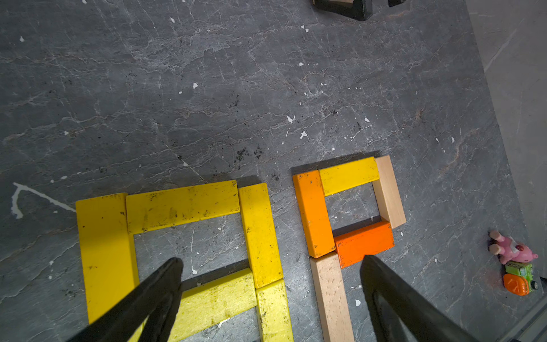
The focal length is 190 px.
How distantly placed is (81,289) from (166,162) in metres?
0.11

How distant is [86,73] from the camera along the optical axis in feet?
0.55

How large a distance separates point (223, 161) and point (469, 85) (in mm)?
534

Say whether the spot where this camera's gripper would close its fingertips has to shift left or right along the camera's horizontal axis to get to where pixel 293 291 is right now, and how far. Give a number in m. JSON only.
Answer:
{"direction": "right", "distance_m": 0.022}

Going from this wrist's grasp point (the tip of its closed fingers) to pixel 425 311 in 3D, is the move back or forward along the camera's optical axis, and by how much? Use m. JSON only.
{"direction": "back", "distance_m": 0.034}

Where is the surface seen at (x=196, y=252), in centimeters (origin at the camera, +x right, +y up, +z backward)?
(-7.1, -7.8, -17.9)

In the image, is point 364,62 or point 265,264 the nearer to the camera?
point 265,264

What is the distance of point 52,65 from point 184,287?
8.32 inches

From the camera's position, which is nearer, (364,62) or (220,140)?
(220,140)

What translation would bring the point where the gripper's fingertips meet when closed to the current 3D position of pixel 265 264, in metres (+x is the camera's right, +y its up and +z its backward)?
(-0.007, -0.041, -0.090)

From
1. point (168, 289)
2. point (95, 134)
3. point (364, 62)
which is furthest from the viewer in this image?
point (364, 62)

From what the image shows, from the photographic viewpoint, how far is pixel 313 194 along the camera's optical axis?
216 millimetres

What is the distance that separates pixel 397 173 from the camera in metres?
0.29

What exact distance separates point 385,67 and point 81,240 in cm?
42.0

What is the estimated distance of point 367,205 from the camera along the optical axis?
25.9 cm

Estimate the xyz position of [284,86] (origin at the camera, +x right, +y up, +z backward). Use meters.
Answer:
(0.014, 0.091, -0.239)

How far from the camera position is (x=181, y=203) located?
167mm

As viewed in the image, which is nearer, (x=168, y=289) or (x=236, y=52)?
(x=168, y=289)

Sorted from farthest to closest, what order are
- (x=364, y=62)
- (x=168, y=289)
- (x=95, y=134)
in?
(x=364, y=62), (x=95, y=134), (x=168, y=289)

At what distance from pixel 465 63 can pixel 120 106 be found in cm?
62.3

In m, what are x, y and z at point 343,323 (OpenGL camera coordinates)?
(0.076, -0.162, -0.206)

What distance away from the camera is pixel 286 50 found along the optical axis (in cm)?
24.8

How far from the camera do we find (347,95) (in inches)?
10.79

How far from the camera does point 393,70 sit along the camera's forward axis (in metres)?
0.32

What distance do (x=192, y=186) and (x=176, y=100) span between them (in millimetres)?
82

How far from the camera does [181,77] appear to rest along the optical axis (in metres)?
0.20

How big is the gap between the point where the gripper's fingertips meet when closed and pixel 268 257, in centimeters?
9.8
